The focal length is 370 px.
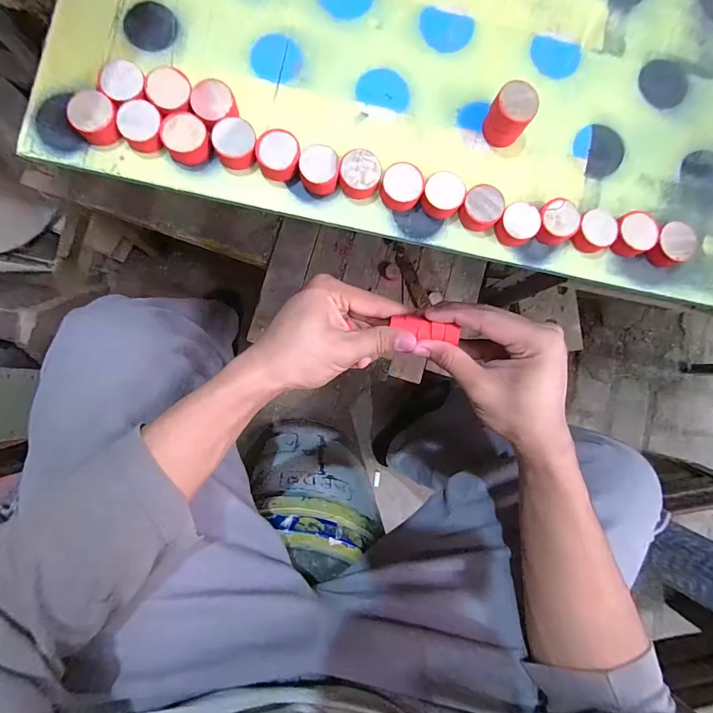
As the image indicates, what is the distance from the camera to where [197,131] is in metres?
0.187

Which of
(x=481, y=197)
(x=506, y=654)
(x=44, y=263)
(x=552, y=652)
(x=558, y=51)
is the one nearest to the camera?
(x=481, y=197)

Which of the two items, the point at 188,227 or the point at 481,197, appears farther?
the point at 188,227

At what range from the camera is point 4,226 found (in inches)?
27.10

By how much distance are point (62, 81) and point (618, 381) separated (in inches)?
42.22

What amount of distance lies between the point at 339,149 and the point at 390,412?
687mm

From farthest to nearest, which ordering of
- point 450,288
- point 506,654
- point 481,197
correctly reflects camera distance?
point 450,288, point 506,654, point 481,197

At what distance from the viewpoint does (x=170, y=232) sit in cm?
51.1

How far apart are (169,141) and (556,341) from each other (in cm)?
25.0

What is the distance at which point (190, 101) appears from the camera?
0.188m

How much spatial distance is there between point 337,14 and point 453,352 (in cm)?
21.6

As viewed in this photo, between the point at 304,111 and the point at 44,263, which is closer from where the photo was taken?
the point at 304,111

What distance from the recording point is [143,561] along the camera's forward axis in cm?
24.5

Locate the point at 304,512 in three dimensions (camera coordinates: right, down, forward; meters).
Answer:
(-0.061, 0.181, 0.428)

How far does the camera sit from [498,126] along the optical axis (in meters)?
0.199

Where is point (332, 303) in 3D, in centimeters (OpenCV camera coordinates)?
(-1.8, -3.8, 26.5)

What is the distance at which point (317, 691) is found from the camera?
0.314 m

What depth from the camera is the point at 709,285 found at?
0.703ft

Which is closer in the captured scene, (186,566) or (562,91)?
(562,91)

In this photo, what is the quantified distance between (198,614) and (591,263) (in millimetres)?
384

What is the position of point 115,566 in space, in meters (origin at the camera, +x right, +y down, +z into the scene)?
(-0.151, 0.131, 0.231)

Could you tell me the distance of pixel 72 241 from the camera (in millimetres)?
507

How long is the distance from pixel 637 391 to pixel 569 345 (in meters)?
0.517
